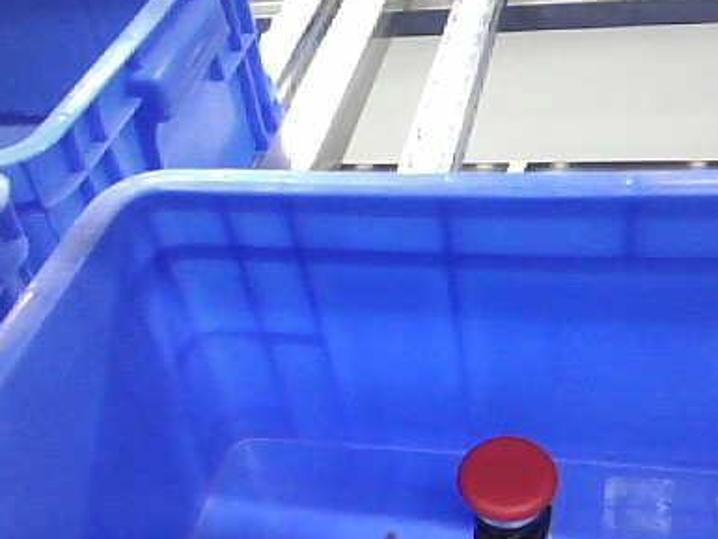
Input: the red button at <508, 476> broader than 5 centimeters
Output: Nope
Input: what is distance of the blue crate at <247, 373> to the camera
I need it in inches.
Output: ~17.3 inches
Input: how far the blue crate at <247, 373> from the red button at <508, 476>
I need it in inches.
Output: ~5.9 inches
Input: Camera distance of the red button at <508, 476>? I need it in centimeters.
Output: ~35.2 centimeters
